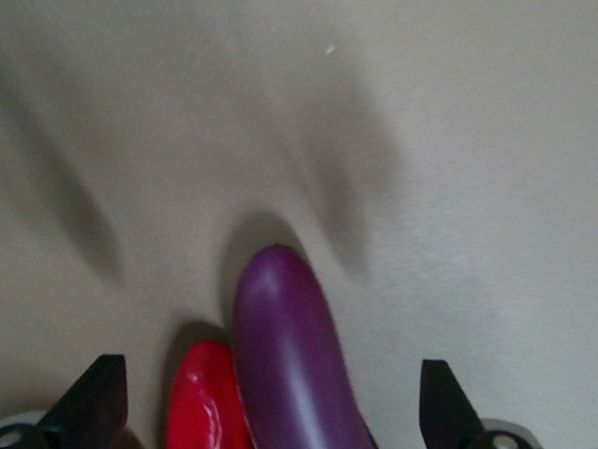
> Which of the point at column 129, row 364 or the point at column 423, row 421 is the shorter distance from the camera?
The point at column 423, row 421.
> What's the camera's distance to the eggplant seen at column 299, row 387? In mm, please.
163 mm.
> Which is nearest the camera out of the point at column 132, row 94 and the point at column 219, row 330?
The point at column 132, row 94.
> Quick one: depth of the chili seen at column 210, row 426? In mm, please.
178 mm.
> How far does the camera sit from the point at column 115, row 234? In mm, please.
180 mm.
> Please tell me the depth of the point at column 443, row 186 as seen from the camera. In mm, please.
176 mm.
> Estimate, in the real 3D scene, the distance from the chili seen at column 210, row 426 to the eggplant seen at column 299, row 387. In mm, please.
39 mm.
> Give the depth of the point at column 592, row 329 relative to the camera. In mm, please.
200 mm.
